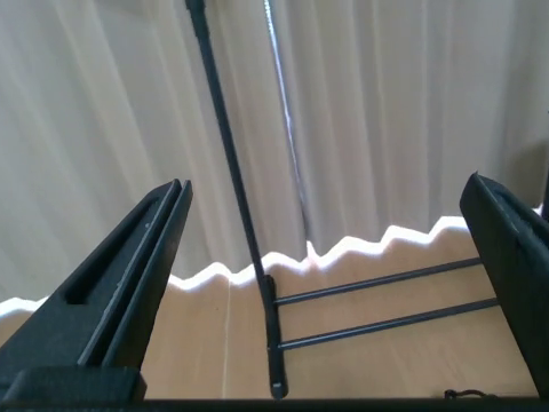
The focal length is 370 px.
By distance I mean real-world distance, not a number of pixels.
From pixel column 90, row 40 to pixel column 245, row 31 it is 14.4in.
Of pixel column 315, row 218 and pixel column 90, row 40, the camera is farther from pixel column 315, row 218.
A straight line from pixel column 380, row 72 to pixel column 315, row 218 would be 18.1in long.
